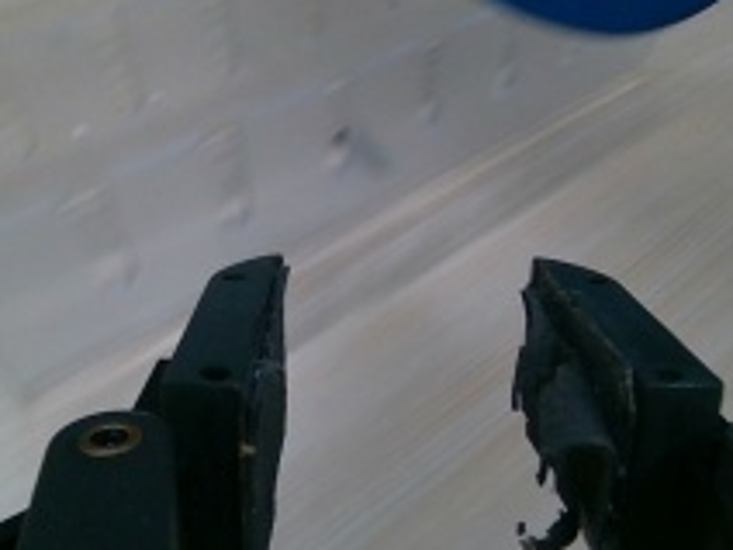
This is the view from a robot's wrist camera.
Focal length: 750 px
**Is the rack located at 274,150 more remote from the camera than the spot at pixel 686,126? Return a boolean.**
False

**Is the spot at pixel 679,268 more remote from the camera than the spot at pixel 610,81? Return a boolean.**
False

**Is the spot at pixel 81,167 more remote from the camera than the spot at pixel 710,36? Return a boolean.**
False

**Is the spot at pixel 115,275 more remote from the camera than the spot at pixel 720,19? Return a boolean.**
False

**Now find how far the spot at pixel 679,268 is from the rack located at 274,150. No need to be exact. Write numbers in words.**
One hundred fifty-two millimetres

